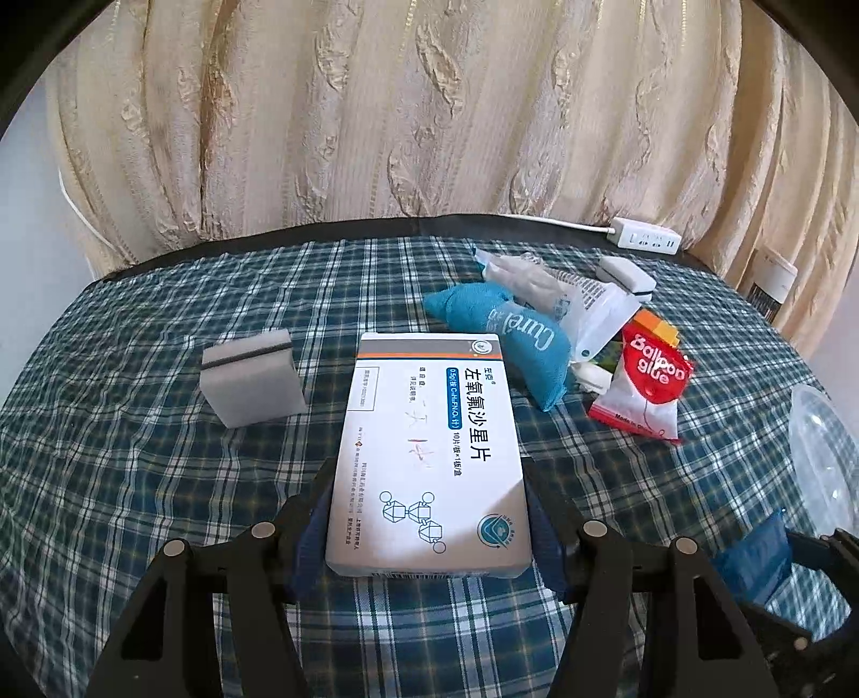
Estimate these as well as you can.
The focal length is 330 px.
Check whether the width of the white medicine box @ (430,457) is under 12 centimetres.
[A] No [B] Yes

[B] Yes

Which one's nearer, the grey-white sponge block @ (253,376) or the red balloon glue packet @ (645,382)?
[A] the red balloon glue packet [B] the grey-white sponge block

[B] the grey-white sponge block

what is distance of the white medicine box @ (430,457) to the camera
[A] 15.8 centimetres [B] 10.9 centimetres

[B] 10.9 centimetres

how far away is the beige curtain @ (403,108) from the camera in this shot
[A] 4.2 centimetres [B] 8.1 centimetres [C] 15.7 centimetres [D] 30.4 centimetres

[D] 30.4 centimetres

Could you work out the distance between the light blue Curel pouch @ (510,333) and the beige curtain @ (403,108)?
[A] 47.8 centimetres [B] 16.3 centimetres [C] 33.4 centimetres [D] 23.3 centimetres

[C] 33.4 centimetres

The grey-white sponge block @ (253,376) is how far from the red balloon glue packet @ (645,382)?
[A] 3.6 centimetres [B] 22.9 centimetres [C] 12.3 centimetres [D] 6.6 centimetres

[B] 22.9 centimetres

